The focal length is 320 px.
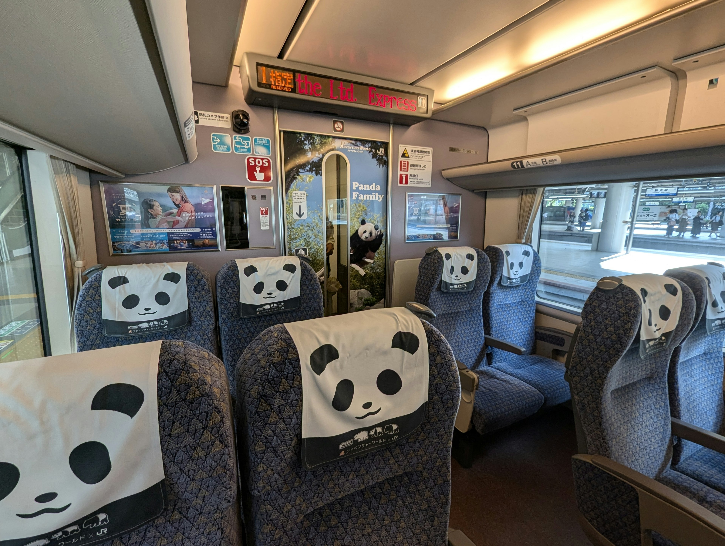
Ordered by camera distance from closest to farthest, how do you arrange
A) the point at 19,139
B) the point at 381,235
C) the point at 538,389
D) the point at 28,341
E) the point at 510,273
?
1. the point at 19,139
2. the point at 28,341
3. the point at 538,389
4. the point at 510,273
5. the point at 381,235

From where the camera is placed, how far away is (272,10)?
186 cm

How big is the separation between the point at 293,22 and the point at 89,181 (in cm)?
202

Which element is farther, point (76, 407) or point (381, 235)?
point (381, 235)

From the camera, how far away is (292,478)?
846mm

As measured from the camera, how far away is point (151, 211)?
2.80 meters

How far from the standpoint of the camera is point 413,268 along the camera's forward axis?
396 centimetres

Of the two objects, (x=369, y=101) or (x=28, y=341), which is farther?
(x=369, y=101)

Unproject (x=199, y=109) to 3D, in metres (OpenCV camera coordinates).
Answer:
(-1.41, -1.42, 2.79)

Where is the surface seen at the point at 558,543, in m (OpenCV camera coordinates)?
(1.12, 1.55, 1.85)

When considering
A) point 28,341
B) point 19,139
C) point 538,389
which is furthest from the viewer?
point 538,389

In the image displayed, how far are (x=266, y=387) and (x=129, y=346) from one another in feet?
1.01

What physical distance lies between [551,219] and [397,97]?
2190mm

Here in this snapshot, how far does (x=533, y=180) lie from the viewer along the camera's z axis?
3.25 metres

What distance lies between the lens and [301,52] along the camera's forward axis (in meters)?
2.36

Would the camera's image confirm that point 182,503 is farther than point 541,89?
No

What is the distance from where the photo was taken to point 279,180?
3152 mm

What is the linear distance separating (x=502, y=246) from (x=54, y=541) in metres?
3.16

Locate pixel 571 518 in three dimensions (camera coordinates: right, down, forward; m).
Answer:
(1.29, 1.52, 1.99)

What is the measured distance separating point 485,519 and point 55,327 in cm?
309

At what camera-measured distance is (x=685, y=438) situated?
1675 mm

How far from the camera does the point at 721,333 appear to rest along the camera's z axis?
1938mm

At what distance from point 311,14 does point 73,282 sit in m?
2.35
